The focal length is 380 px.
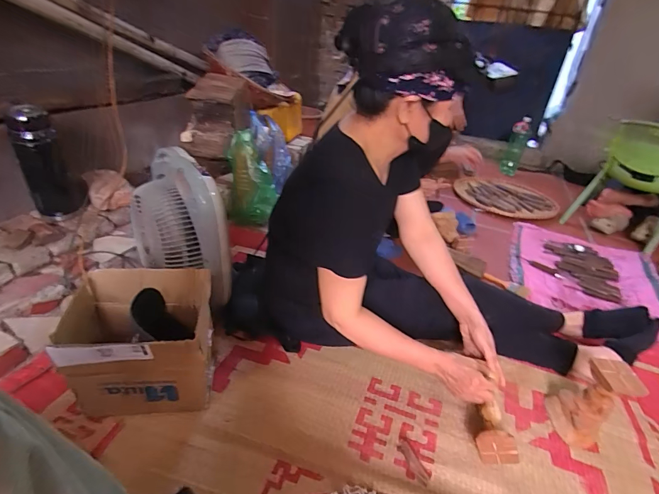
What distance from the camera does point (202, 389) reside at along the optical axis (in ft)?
2.374

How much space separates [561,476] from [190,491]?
696mm

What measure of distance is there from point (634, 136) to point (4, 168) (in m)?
2.142

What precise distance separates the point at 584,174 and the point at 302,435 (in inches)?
94.48

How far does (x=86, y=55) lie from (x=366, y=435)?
4.096 ft

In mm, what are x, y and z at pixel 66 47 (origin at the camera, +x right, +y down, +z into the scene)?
(-729, -553, 1063)

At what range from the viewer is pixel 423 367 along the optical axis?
2.495 ft

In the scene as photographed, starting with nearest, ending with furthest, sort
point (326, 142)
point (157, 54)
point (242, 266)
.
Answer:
point (326, 142) → point (242, 266) → point (157, 54)

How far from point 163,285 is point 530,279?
1.166m

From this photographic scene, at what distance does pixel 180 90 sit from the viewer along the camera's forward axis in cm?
142.9

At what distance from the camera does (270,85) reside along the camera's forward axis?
1670 mm

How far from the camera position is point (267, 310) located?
0.917 metres

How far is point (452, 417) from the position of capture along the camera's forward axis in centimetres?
82.2

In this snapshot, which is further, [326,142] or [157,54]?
[157,54]

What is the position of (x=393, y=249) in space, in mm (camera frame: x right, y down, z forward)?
(236, 8, 1369)

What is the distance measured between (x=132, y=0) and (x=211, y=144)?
0.511 metres

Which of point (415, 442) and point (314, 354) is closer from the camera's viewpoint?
point (415, 442)

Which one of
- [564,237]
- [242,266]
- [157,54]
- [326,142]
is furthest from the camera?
[564,237]

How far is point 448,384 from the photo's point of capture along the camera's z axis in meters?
0.749

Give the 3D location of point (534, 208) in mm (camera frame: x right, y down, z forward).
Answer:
(1051, -198, 1894)

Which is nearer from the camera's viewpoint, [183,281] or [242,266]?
[183,281]

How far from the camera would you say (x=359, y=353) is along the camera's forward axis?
955 millimetres

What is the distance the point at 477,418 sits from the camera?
0.818 metres
